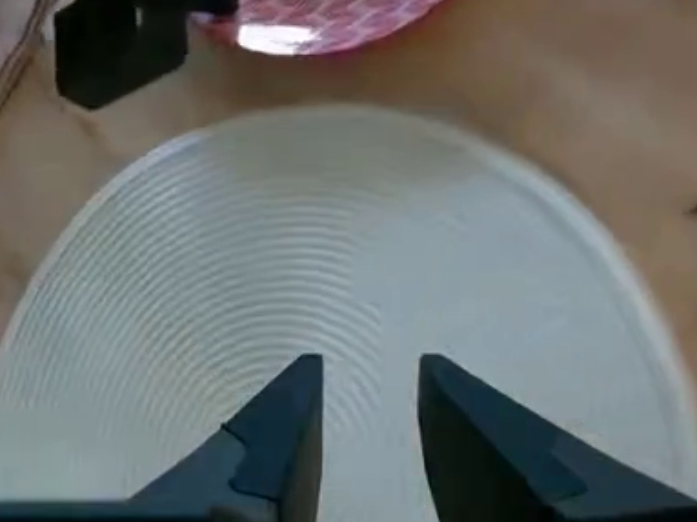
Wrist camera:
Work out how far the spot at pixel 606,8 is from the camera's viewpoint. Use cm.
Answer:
About 27.9 cm
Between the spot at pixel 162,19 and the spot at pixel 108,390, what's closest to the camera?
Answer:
The spot at pixel 162,19
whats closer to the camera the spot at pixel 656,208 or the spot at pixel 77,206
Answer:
The spot at pixel 656,208
